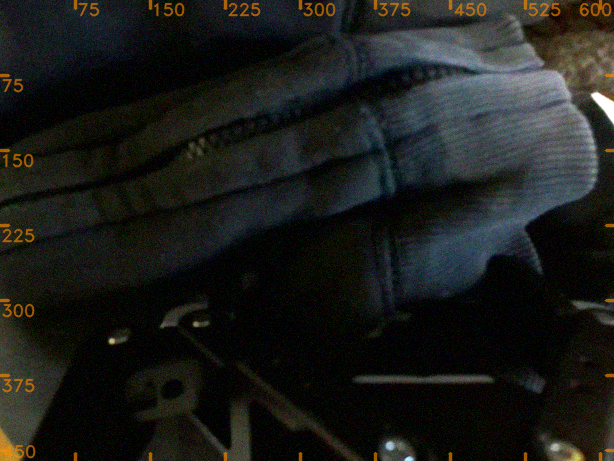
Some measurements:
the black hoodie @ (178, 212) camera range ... 125 mm
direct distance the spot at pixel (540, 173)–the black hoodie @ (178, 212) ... 100 mm
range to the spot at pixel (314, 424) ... 76 mm
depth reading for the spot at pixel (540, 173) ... 133 mm
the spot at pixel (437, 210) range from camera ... 131 mm
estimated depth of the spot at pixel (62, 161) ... 126 mm
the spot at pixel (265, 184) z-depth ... 126 mm
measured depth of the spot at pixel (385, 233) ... 130 mm
